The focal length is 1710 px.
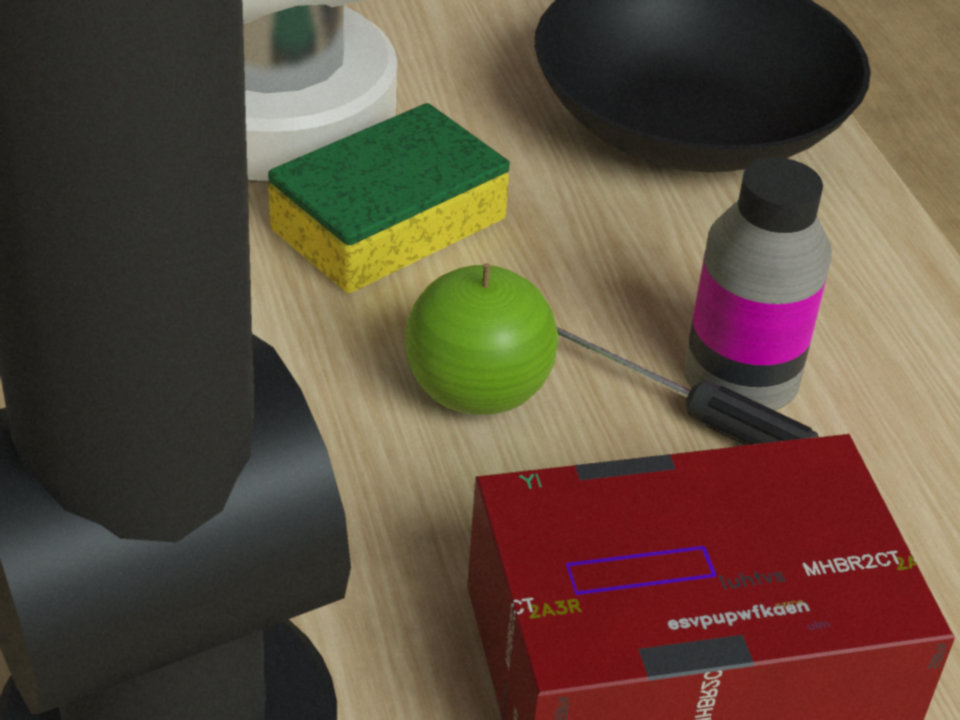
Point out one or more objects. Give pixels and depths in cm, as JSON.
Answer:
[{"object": "bowl", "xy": [703, 76], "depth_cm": 86.4}, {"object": "bottle", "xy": [761, 285], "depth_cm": 64.4}]

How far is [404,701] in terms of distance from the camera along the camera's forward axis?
0.575m

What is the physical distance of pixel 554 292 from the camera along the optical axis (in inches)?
29.06

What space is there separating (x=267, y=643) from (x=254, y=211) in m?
0.274

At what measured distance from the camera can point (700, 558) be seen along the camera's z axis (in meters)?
0.552

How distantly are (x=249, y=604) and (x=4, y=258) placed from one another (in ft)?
0.401

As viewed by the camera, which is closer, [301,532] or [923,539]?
[301,532]

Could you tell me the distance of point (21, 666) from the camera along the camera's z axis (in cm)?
44.4

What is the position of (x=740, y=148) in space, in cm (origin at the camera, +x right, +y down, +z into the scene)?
(11.5, -9.3, 75.5)

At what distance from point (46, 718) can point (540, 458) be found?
222 millimetres

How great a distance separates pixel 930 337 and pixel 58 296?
456 millimetres

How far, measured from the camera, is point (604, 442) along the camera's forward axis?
672mm

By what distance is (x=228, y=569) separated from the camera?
440 millimetres

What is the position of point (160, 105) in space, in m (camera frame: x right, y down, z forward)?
(-0.064, -0.051, 0.342)

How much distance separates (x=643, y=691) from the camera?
519 millimetres

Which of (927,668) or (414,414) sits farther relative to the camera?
(414,414)

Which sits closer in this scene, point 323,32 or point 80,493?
point 80,493

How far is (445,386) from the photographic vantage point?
652 mm
